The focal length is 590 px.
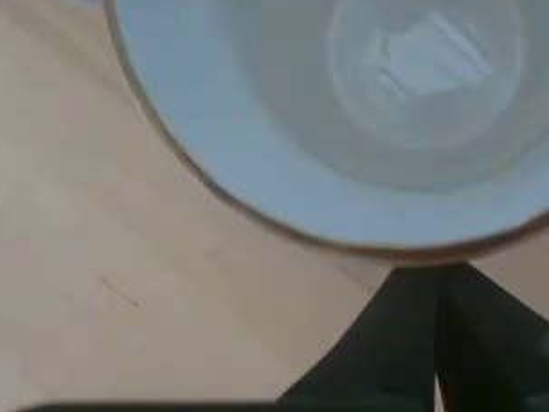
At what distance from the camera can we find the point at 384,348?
68 millimetres

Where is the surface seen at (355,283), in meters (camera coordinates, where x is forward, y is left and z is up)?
(0.256, -0.037, -0.034)

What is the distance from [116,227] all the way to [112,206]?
0.01 m

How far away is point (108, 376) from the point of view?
29.6cm

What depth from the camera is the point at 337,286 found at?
25.9 cm

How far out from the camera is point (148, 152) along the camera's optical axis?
278 millimetres

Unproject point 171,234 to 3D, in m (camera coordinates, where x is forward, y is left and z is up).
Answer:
(0.279, 0.045, -0.013)

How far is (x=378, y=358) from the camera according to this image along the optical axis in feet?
0.21

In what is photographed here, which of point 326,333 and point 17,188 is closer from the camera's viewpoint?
point 326,333

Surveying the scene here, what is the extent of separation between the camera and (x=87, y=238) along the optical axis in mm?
291

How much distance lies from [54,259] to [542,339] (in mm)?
267

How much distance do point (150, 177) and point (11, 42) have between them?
92 millimetres

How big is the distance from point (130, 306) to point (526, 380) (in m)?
0.25

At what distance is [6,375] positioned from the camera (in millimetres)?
312

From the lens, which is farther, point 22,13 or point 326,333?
point 22,13

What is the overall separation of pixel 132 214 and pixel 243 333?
75mm

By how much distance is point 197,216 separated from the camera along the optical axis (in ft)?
0.90

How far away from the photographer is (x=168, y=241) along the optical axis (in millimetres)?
280

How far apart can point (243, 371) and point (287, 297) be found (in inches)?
1.62

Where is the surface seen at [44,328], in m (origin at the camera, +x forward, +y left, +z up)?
(0.303, 0.108, -0.059)
